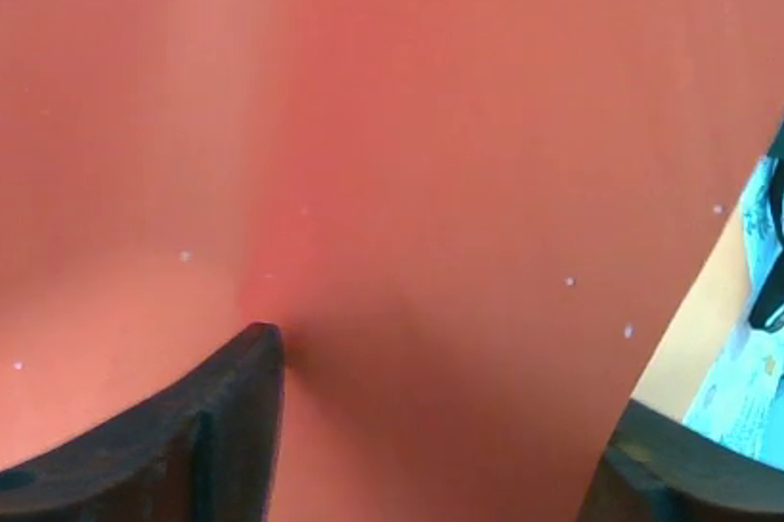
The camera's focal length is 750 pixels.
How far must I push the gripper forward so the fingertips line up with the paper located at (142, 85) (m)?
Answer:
About 0.055 m, forward only.
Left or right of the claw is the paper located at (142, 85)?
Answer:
Going by the photo, left.
